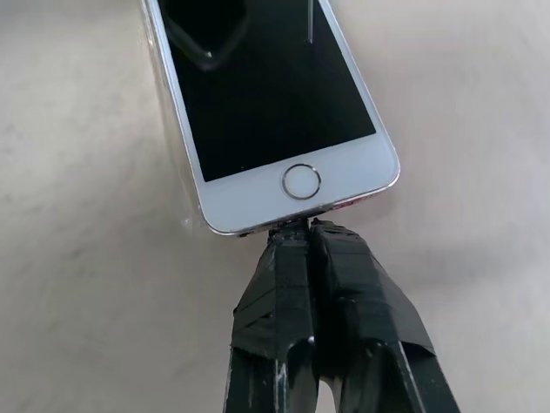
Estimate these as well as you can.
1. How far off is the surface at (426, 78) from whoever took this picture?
About 12.2 centimeters.
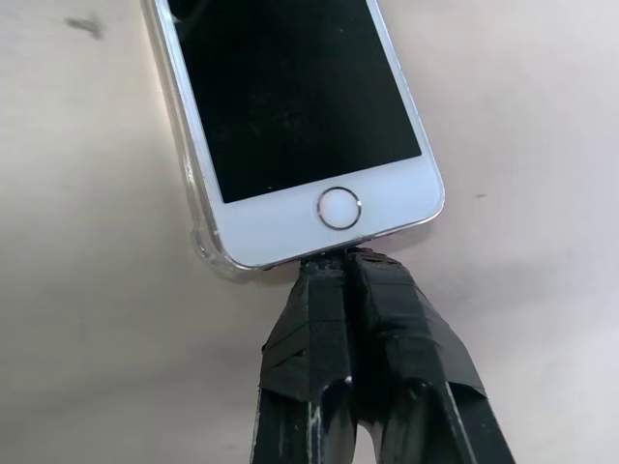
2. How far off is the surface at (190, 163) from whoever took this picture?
About 9.2 centimeters.
